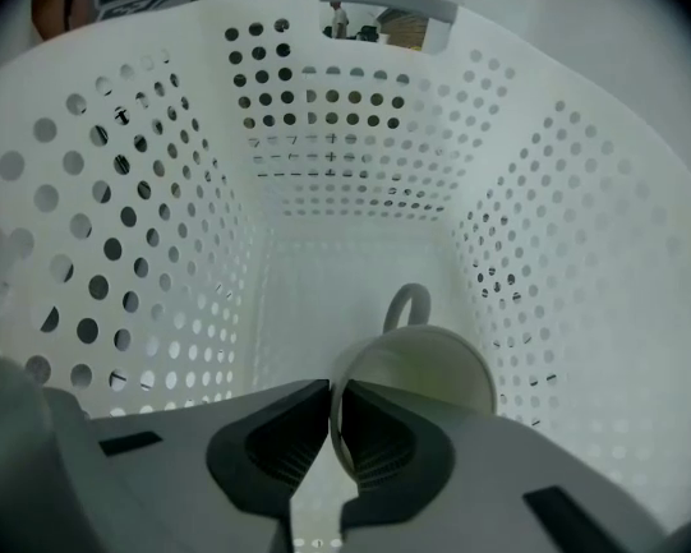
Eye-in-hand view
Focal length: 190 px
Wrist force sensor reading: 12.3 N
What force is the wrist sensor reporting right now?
The wrist sensor is reporting 12.3 N.
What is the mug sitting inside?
The mug is inside a white plastic basket with holes in its sides.
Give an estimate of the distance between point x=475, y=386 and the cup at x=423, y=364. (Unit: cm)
4.2 centimeters
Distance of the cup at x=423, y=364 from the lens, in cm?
12.3 centimeters
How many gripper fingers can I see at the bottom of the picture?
There are two gripper fingers.
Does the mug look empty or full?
The mug looks empty.
